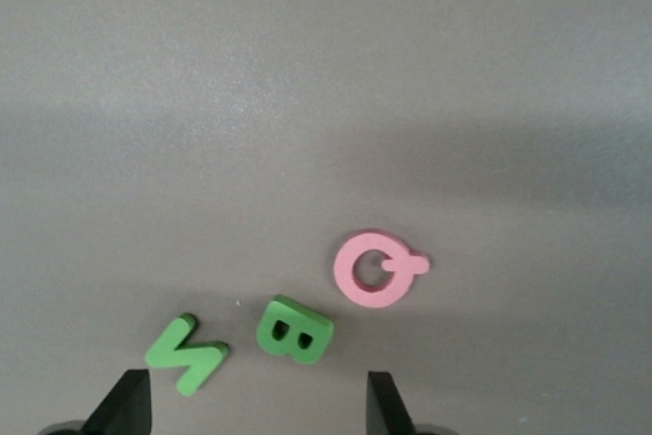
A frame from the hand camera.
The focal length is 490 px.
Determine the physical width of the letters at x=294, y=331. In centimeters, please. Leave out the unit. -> 3.2
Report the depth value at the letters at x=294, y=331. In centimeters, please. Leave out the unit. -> 21.7
